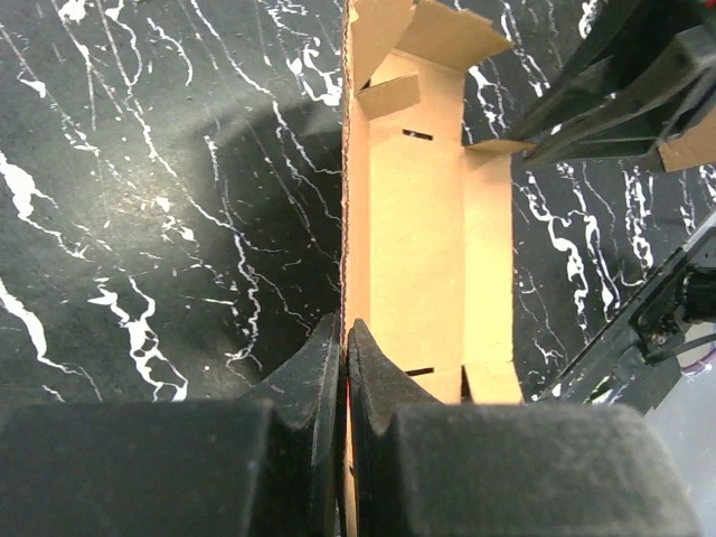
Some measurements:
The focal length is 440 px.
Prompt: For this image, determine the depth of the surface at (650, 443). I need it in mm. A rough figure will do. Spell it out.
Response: Thirty-two millimetres

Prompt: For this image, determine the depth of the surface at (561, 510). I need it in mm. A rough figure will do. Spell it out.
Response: Twenty-nine millimetres

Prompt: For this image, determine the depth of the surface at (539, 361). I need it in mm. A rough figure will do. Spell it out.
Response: Four hundred millimetres

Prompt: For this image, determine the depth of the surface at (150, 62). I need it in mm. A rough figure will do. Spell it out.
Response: Two hundred forty-eight millimetres

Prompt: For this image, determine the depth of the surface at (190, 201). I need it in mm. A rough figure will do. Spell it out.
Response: Two hundred sixty millimetres

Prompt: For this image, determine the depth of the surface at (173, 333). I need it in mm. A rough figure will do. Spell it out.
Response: Two hundred fifty-eight millimetres

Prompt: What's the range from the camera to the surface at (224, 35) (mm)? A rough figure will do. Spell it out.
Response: Two hundred sixty-five millimetres

